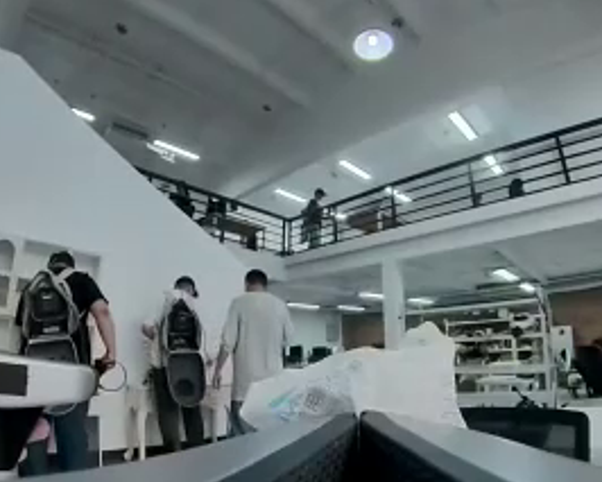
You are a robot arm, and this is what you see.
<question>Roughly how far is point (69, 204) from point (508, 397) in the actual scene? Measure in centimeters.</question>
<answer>Estimated: 558.6 cm.</answer>
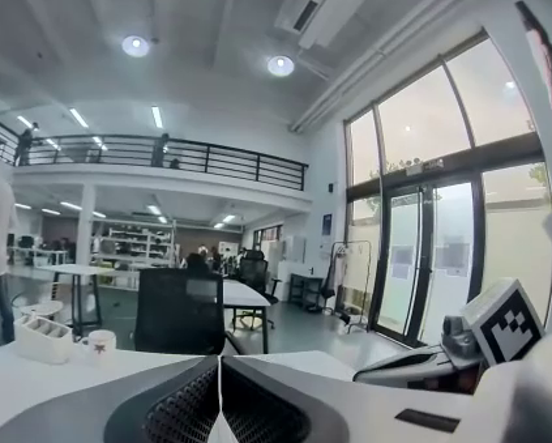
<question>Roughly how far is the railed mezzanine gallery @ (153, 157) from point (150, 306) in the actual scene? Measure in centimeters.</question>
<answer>Estimated: 447.7 cm.</answer>
